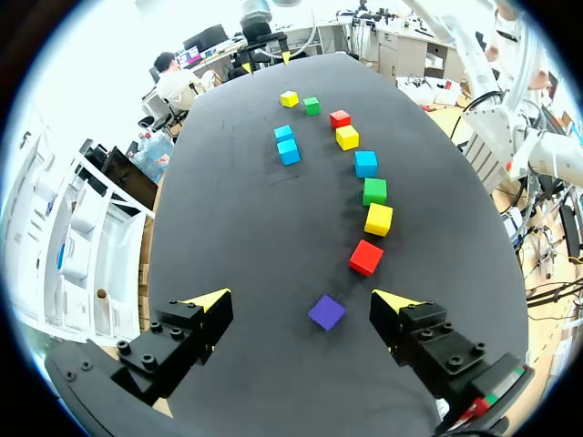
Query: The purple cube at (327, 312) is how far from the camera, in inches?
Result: 7.5 in
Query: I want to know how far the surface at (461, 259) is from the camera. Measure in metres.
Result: 0.200 m
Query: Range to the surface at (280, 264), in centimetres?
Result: 25.5 cm
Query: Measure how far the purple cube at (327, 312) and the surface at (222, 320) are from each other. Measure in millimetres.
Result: 130 mm
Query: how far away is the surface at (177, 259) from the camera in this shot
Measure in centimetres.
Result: 29.0 cm
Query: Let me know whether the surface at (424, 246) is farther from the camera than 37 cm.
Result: no
